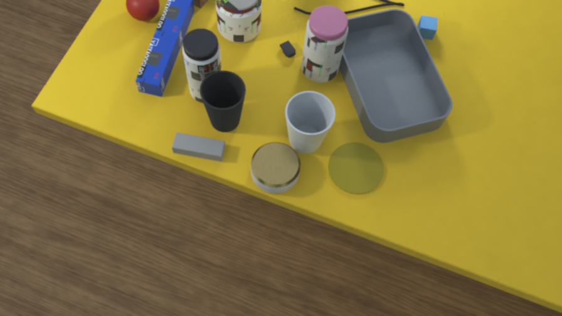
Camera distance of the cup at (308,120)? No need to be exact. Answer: Its depth is about 104 cm.
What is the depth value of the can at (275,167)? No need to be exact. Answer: Looks like 98 cm.
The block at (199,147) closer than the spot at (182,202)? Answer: Yes.
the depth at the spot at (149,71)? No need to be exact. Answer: It's about 105 cm away.
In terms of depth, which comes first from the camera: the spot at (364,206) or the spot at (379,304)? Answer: The spot at (364,206) is closest.
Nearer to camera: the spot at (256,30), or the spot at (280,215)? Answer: Closer: the spot at (256,30)
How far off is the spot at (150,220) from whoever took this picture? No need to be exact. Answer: The depth is 173 cm.
